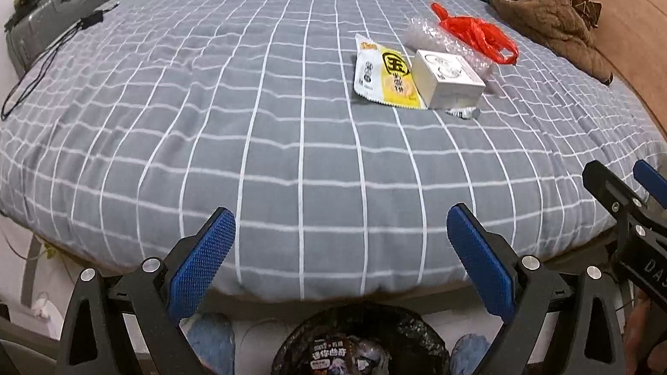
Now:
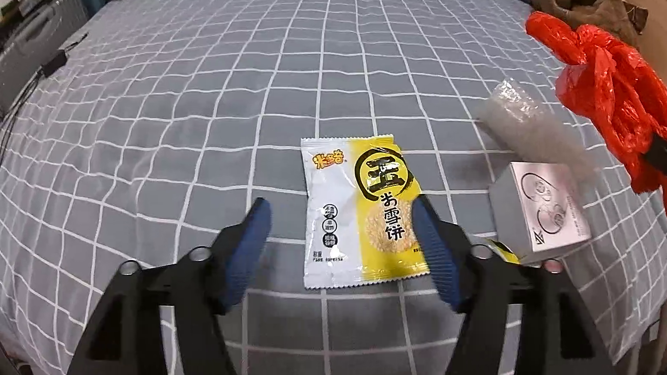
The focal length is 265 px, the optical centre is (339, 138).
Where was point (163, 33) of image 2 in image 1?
[195, 1]
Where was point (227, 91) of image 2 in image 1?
[251, 25]
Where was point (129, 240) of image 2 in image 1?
[185, 79]
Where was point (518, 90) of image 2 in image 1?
[427, 22]
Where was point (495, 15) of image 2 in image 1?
[447, 5]
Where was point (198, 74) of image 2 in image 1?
[230, 18]
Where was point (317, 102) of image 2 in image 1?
[305, 30]
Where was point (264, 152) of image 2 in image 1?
[274, 45]
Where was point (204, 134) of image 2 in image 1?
[238, 40]
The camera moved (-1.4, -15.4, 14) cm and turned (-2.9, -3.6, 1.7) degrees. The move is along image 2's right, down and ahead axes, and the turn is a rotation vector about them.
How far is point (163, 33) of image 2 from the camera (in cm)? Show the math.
In image 1: (195, 1)
Lens distortion: too large to triangulate
Estimated depth ≈ 35.4 cm
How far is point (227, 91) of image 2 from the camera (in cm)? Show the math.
In image 1: (251, 25)
Lens distortion: too large to triangulate
Estimated depth ≈ 24.7 cm
